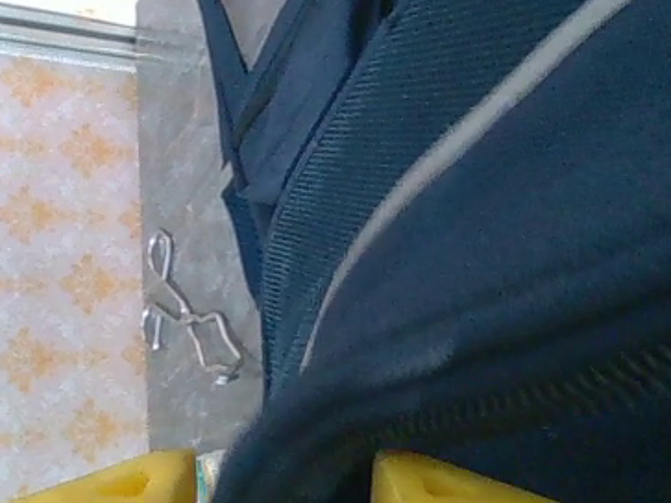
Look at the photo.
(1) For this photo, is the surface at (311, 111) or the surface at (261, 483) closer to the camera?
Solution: surface at (261, 483)
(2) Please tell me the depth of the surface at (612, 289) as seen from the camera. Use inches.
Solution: 3.0
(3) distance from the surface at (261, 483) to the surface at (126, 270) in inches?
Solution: 26.8
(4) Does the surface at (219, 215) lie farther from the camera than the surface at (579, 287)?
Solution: Yes
